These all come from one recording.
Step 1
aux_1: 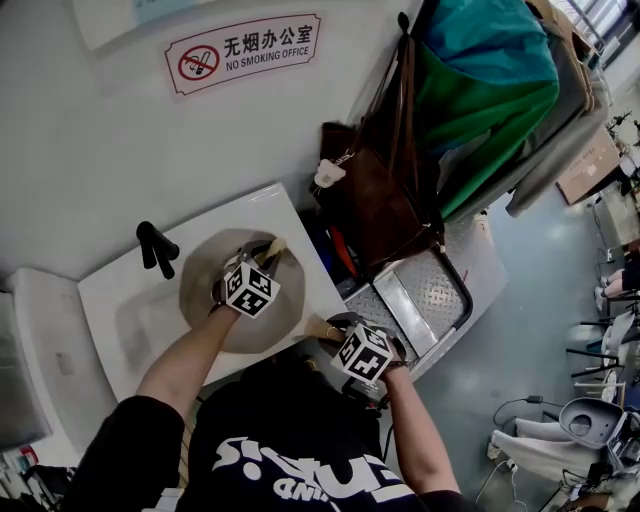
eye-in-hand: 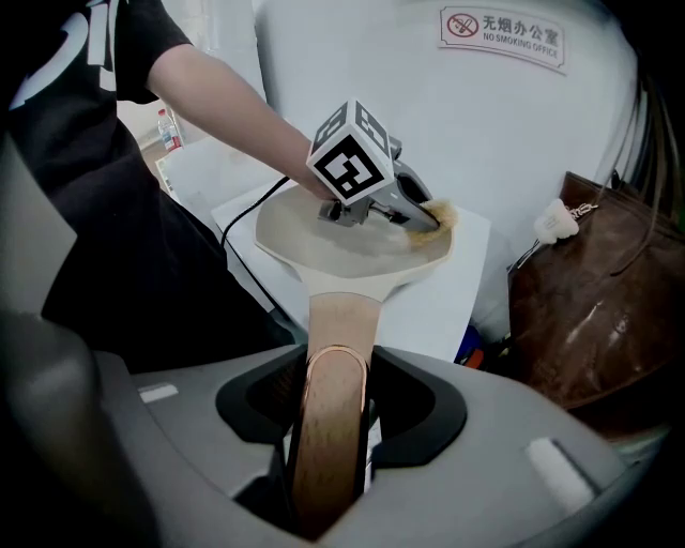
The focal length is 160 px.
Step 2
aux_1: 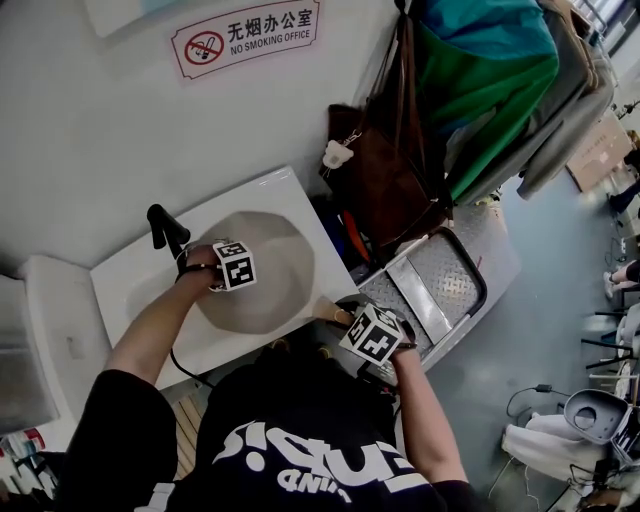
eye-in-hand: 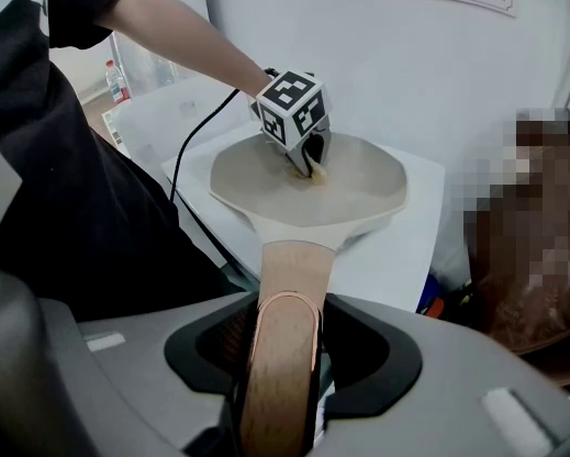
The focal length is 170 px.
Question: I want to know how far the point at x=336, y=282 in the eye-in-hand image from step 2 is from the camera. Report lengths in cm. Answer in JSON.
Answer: {"answer_cm": 17.6}

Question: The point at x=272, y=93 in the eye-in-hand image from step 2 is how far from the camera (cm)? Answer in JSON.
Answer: {"answer_cm": 17.2}

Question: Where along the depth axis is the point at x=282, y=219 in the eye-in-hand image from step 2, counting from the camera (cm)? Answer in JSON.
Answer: {"answer_cm": 27.8}

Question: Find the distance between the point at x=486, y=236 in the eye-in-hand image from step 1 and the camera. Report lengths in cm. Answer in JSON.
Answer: {"answer_cm": 25.6}

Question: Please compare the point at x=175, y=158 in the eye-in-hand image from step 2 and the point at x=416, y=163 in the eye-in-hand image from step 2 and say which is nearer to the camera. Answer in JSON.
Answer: {"answer": "point at x=416, y=163 in the eye-in-hand image from step 2"}

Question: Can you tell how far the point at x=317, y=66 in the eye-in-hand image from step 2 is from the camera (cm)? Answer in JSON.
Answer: {"answer_cm": 33.2}

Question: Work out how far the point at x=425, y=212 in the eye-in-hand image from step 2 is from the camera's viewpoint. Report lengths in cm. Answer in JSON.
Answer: {"answer_cm": 20.5}

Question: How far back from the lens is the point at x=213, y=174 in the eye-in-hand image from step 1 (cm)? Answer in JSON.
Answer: {"answer_cm": 44.8}

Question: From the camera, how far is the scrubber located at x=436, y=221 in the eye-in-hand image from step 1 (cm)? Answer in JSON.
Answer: {"answer_cm": 21.0}

